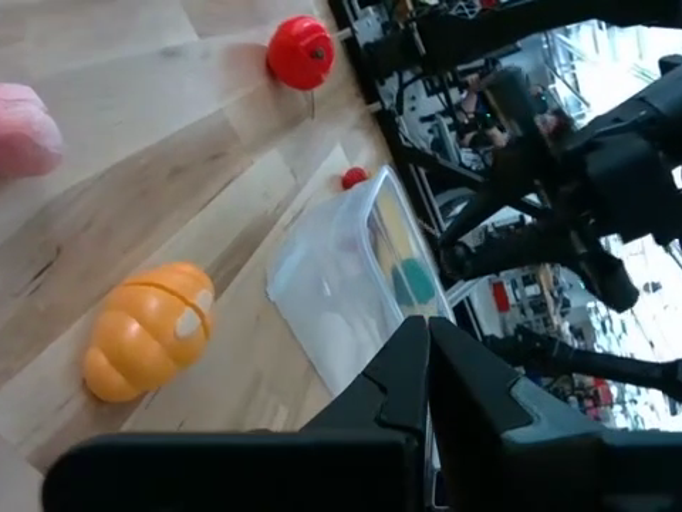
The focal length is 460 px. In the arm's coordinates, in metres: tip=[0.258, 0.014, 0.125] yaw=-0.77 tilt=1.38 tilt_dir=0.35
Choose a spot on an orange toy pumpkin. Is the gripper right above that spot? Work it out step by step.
Orange toy pumpkin: pixel (154, 322)
Spot straight below the gripper: (25, 436)
Offset right in the image ≈ 0.011 m
Offset up in the image ≈ 0.047 m
Image right, in the arm's axes = (cos(yaw), sin(yaw)) = (cos(-0.77), sin(-0.77)) = (0.718, -0.696)
Image up, in the arm's axes = (-sin(yaw), cos(yaw)) = (0.696, 0.718)
Move = offset right × image right + offset up × image up = 0.011 × (0.718, -0.696) + 0.047 × (0.696, 0.718) = (0.041, 0.026) m
Target = tip + move = (0.258, 0.014) + (0.041, 0.026) = (0.299, 0.040) m
Length of the move = √(0.041² + 0.026²) = 0.049 m
Lined up (within 0.02 m)? 0.049 ≥ 0.02, so no
